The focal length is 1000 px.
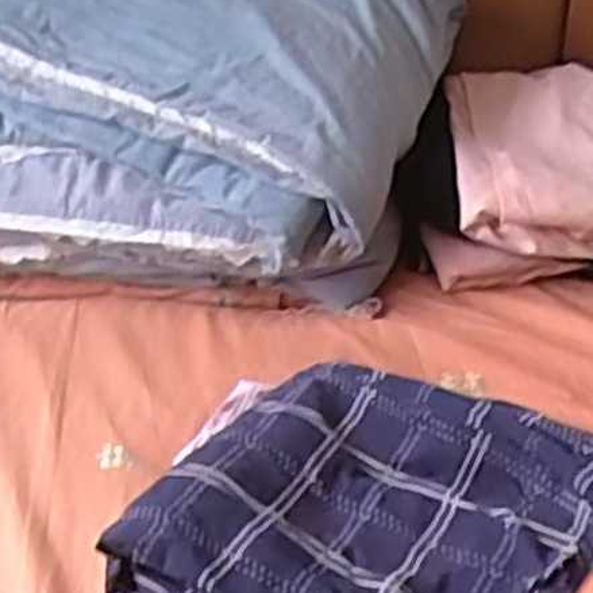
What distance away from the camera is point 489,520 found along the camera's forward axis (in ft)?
1.88

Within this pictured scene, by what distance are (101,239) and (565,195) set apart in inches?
14.44

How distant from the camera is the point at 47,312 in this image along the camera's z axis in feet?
2.71

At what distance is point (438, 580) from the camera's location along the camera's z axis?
1.765 feet

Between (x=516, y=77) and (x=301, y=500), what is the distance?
0.61 m

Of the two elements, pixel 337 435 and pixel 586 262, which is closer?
pixel 337 435

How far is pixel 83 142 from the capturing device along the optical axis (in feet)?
2.66

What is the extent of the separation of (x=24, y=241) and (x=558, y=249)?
0.43 m

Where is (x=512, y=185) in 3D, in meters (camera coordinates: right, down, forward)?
(0.173, -0.088, 0.827)

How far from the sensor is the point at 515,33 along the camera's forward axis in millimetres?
1084

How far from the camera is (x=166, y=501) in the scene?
1.782 feet

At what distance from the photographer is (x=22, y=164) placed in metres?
0.81

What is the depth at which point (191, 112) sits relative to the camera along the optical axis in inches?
31.69

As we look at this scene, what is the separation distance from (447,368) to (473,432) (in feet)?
0.47

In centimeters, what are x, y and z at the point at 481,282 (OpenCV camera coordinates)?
(15.3, -1.0, 84.6)

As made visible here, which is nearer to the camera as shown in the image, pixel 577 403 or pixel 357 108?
pixel 577 403

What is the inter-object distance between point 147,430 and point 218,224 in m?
0.18

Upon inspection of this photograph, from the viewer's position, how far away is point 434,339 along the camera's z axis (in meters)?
0.78

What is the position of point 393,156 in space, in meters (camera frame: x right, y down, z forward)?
(0.079, -0.115, 0.844)

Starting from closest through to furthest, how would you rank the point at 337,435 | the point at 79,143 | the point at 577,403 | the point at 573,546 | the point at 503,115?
the point at 573,546 < the point at 337,435 < the point at 577,403 < the point at 79,143 < the point at 503,115

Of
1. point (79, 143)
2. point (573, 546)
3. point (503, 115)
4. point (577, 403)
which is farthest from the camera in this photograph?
point (503, 115)

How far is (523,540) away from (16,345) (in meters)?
0.43

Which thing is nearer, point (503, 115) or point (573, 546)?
point (573, 546)
